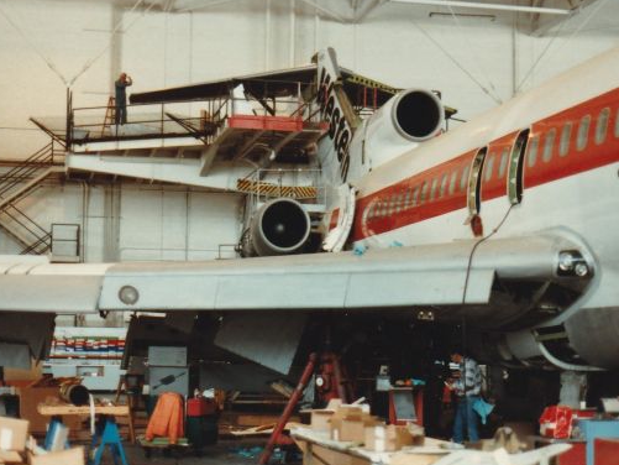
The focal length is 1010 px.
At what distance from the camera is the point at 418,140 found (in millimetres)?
15741

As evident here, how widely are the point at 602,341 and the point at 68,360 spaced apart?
17.9 metres

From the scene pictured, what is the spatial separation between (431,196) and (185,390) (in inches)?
159

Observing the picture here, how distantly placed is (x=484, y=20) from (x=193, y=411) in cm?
1832

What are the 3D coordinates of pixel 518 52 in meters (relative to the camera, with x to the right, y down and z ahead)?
(6.19, -5.33, 29.81)

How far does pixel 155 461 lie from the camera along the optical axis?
13.7 metres

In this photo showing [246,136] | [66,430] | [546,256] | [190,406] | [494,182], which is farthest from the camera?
[246,136]

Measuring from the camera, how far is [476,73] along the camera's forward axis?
29.5 meters

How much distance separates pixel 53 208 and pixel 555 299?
20.8 m

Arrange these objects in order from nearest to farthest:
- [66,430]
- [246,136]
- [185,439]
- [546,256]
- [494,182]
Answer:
[66,430] < [546,256] < [494,182] < [185,439] < [246,136]

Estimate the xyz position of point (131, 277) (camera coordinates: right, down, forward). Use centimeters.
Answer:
(-194, 49, 1106)

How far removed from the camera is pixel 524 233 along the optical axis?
33.3 feet

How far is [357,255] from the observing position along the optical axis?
35.5 feet

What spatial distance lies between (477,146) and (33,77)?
741 inches

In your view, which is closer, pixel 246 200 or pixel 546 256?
pixel 546 256

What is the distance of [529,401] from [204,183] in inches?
585

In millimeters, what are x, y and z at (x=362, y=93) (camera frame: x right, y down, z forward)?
(1249, -3264, 23723)

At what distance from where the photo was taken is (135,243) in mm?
28202

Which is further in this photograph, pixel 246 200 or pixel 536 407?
pixel 246 200

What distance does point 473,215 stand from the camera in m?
11.4

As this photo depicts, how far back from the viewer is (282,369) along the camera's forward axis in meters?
12.3

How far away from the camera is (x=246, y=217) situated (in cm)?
2828
